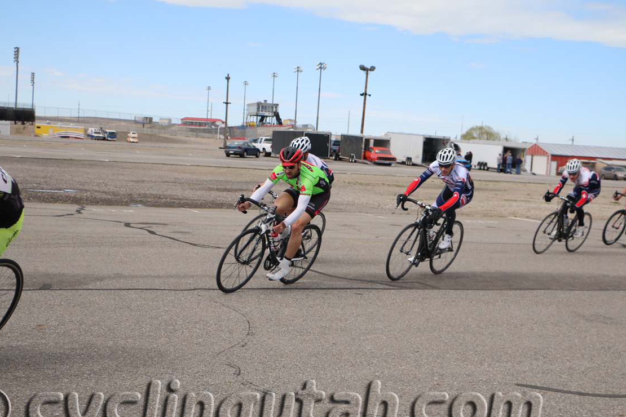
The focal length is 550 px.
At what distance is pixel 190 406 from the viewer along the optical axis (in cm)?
366

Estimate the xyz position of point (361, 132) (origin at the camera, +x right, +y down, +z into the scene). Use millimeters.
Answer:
(5725, -8948, 64479)

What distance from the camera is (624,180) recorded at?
59.3 metres

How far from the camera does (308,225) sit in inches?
288

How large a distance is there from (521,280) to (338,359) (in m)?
4.60

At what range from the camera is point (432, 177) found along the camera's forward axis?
112 feet

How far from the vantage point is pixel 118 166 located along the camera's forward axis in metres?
26.7

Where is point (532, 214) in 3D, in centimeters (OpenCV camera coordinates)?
(754, 22, 1872)

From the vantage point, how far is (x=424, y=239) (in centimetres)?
791

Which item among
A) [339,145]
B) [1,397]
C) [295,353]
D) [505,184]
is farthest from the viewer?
[339,145]

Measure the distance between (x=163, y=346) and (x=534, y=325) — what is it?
3829mm

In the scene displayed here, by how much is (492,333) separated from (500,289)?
2.12 m

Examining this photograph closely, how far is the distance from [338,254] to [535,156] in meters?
65.2

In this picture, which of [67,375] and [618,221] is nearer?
[67,375]

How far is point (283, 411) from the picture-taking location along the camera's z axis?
366 cm

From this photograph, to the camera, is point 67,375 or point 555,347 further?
point 555,347

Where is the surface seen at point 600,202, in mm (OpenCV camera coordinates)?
(14115, -318, 26702)

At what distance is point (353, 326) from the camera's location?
5.49 m

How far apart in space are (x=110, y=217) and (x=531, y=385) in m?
9.70

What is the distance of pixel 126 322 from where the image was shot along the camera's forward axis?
205 inches

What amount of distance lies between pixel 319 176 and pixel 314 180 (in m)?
0.25

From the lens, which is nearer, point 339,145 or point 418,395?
point 418,395

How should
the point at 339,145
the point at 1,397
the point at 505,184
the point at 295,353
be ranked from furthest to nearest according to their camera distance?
the point at 339,145, the point at 505,184, the point at 295,353, the point at 1,397
